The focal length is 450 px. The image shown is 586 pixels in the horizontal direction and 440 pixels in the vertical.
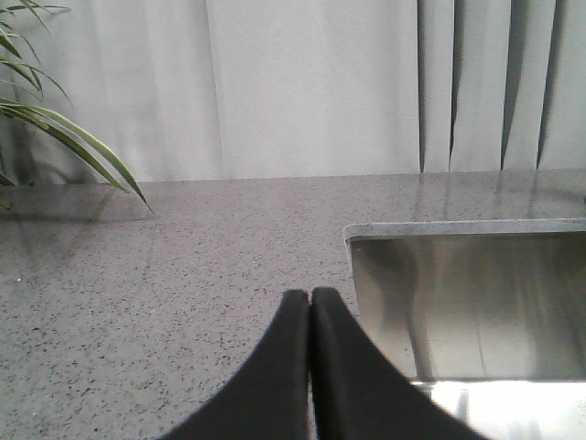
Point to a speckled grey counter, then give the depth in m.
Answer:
[166,276], 0.401 m

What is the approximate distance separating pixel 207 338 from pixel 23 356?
11.5cm

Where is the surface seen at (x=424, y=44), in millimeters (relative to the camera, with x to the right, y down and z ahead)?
(183, -201, 589)

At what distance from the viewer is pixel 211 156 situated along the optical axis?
25.66 inches

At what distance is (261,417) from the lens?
65 millimetres

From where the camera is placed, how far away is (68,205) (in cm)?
58.5

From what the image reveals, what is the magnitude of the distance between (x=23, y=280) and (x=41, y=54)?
14.28 inches

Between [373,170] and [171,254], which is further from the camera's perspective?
[373,170]

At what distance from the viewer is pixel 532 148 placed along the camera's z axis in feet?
2.051

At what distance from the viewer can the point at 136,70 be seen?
625 millimetres

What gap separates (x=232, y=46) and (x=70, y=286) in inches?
14.23

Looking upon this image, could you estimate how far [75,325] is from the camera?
0.334m

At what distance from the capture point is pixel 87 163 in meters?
0.667

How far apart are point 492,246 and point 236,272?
10.85 inches

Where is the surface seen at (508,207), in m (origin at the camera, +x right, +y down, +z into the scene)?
(0.254, 0.009, 0.513)

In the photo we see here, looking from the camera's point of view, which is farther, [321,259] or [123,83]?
[123,83]

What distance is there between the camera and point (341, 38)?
1.945ft

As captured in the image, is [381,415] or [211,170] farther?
[211,170]
